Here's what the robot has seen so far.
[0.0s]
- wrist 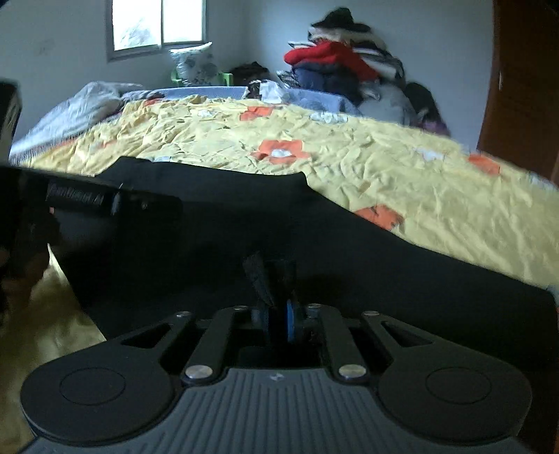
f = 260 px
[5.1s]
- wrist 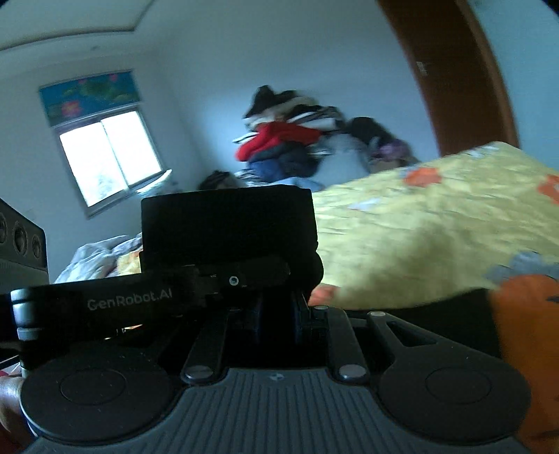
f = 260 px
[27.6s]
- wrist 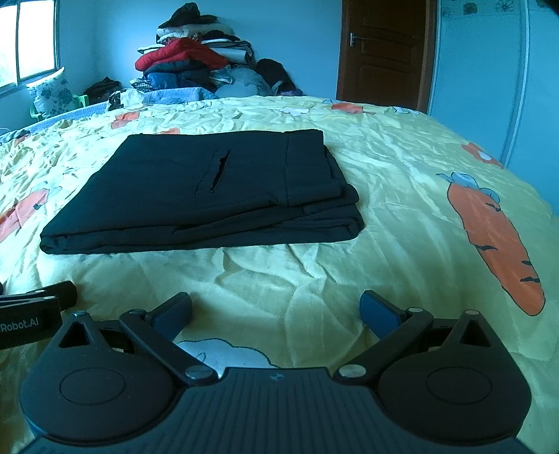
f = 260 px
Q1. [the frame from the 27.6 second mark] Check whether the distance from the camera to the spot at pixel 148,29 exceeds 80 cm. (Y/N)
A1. Y

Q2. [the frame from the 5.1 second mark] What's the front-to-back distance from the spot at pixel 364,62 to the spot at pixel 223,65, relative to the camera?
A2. My estimate is 54 cm.

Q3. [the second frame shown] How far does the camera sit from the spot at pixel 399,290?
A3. Around 26 cm.

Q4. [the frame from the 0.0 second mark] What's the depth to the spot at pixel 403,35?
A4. 158 cm from the camera.

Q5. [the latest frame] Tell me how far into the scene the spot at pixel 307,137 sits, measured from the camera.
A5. Depth: 28 cm.

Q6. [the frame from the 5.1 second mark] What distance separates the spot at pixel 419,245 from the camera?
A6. 31 cm from the camera.

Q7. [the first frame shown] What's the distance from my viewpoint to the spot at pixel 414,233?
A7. Roughly 24 cm.

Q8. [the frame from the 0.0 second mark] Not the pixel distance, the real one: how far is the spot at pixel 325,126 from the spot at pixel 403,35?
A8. My estimate is 205 cm.

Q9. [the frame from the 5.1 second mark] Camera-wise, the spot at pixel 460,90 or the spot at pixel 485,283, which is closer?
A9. The nearer one is the spot at pixel 485,283.

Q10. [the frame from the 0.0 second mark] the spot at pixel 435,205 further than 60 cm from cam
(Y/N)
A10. N

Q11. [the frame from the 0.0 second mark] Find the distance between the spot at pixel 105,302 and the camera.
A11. Around 17 cm.

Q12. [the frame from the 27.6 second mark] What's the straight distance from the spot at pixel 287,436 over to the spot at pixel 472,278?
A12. Approximately 18 cm.

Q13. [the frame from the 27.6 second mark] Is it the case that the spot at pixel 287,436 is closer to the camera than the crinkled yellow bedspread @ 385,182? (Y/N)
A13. Y

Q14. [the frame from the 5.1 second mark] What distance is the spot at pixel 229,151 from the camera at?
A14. Roughly 293 cm.

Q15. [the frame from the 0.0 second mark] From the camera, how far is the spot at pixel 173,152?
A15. About 43 cm.

